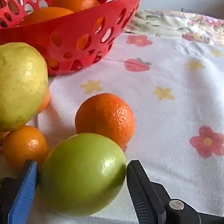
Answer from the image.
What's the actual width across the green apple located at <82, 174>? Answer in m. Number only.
0.05
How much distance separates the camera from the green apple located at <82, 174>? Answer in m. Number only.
0.10
